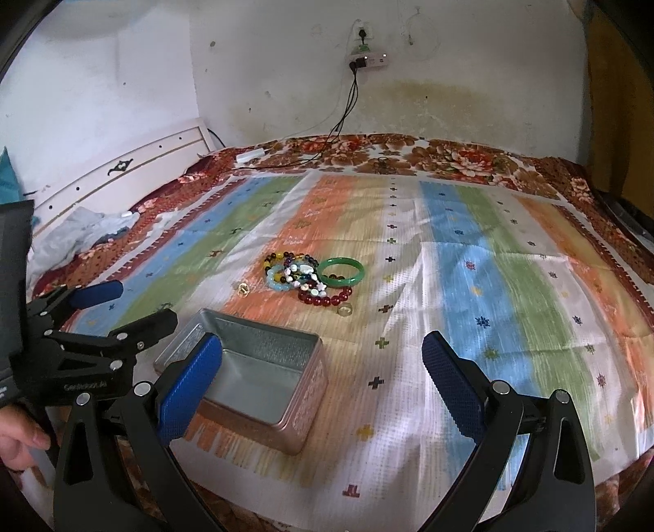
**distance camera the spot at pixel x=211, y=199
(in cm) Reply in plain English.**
The distance between the lens and the spot at pixel x=211, y=199 is 74.7 centimeters.

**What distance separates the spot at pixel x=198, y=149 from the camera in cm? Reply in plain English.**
The photo places the spot at pixel x=198, y=149 at a depth of 116.5 centimeters.

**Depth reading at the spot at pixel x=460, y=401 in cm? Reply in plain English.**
The camera is separated from the spot at pixel x=460, y=401 by 7.1 centimeters.

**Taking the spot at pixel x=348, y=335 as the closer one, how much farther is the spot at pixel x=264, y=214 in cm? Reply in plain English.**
Along the optical axis, the spot at pixel x=264, y=214 is offset behind the spot at pixel x=348, y=335 by 30.7 centimeters.

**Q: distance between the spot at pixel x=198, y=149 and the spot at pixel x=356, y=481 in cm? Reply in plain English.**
The spot at pixel x=198, y=149 and the spot at pixel x=356, y=481 are 151.1 centimeters apart.

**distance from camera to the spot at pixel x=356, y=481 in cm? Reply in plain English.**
From the look of it, the spot at pixel x=356, y=481 is 14.6 centimeters from the camera.

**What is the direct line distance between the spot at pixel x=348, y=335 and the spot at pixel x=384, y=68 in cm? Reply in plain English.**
Taking depth into account, the spot at pixel x=348, y=335 and the spot at pixel x=384, y=68 are 110.2 centimeters apart.

